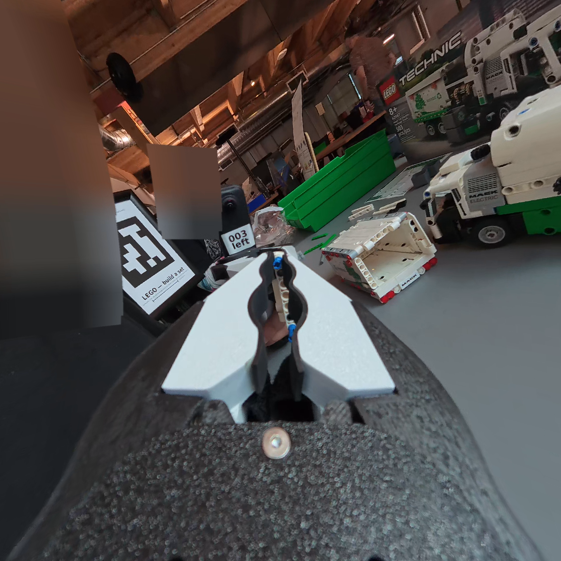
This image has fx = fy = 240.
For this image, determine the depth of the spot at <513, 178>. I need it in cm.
Its depth is about 17.3 cm.

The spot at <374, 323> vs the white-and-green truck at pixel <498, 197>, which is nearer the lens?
The spot at <374, 323> is closest.

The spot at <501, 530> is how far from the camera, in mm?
That's 41 mm.

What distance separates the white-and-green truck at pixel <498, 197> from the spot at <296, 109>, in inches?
52.9 in or so.

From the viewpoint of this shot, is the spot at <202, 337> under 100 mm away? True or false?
True

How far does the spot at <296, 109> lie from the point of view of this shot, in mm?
1239 mm, roughly.

